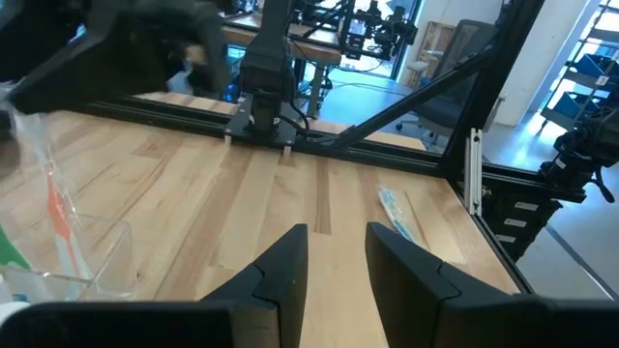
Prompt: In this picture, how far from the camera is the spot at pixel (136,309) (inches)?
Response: Roughly 1.3 in

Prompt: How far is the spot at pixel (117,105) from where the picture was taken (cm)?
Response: Roughly 57.5 cm

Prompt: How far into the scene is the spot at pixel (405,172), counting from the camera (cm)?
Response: Roughly 59.1 cm

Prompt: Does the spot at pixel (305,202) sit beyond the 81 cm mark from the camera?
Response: No

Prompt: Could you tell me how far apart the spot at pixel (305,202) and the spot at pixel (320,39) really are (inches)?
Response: Roughly 67.7 in

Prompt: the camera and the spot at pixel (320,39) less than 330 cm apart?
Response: Yes

